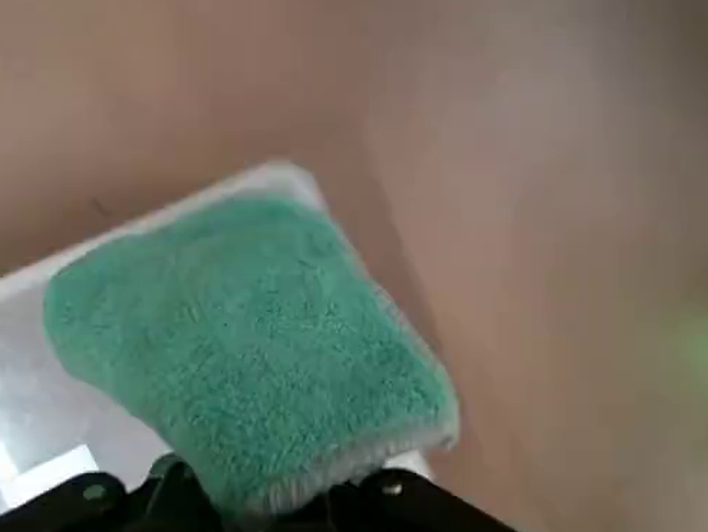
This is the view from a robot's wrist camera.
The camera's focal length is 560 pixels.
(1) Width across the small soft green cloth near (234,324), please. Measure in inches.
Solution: About 2.3 inches across.
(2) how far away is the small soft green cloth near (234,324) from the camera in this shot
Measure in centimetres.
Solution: Looks like 11.6 centimetres.
